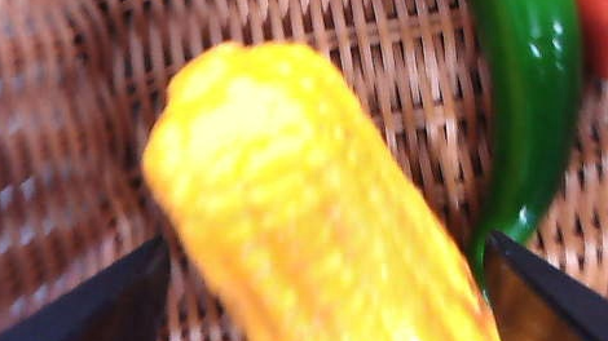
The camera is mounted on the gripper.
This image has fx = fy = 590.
Suppose the corn is rotated so it points at the green pepper located at (501, 18). Does it then point left or right in the camera's view?

Right

Moving a pointer rightward across the image, is the corn reached after the green pepper located at (501, 18)?

No

